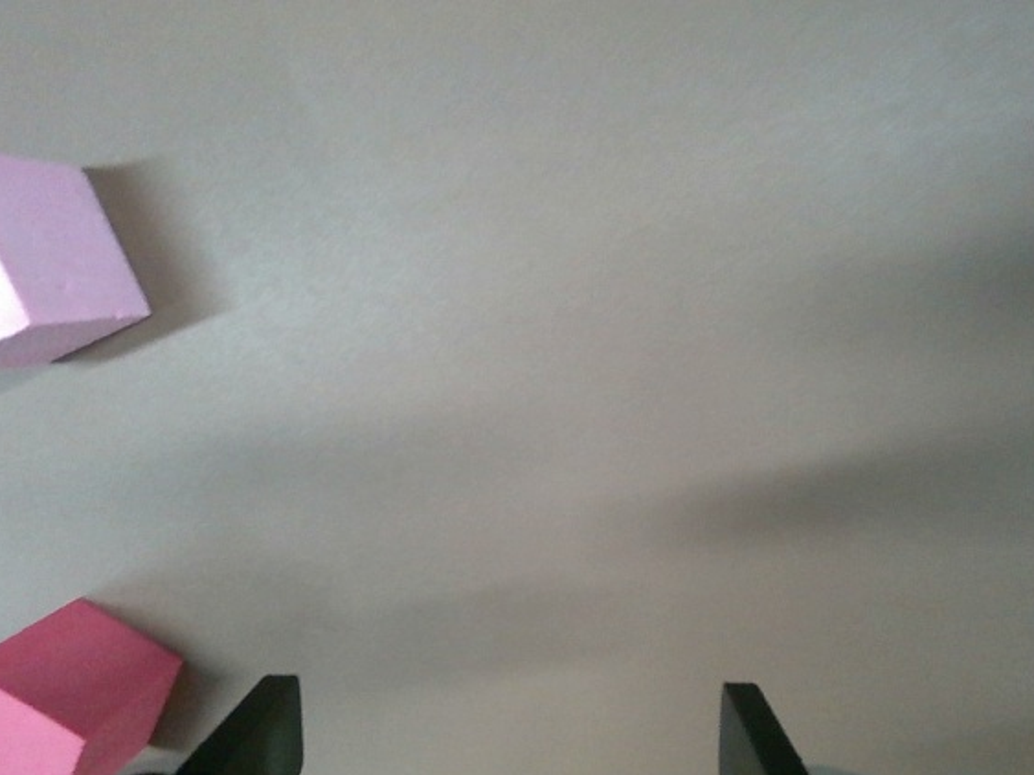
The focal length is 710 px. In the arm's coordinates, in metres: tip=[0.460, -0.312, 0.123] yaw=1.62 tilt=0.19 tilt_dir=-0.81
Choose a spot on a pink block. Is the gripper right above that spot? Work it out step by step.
Pink block: pixel (63, 702)
Spot straight below the gripper: (578, 532)
Offset right in the image ≈ -0.207 m
Offset up in the image ≈ -0.063 m
Image right, in the arm's axes = (cos(yaw), sin(yaw)) = (cos(1.62), sin(1.62)) = (-0.049, 0.999)
Image up, in the arm's axes = (-sin(yaw), cos(yaw)) = (-0.999, -0.049)
Move = offset right × image right + offset up × image up = -0.207 × (-0.049, 0.999) + (-0.063) × (-0.999, -0.049) = (0.073, -0.204) m
Goal = tip + move = (0.460, -0.312) + (0.073, -0.204) = (0.533, -0.516) m
Length of the move = √(0.073² + (-0.204)²) = 0.217 m
Lined up (within 0.02 m)? 0.217 ≥ 0.02, so no
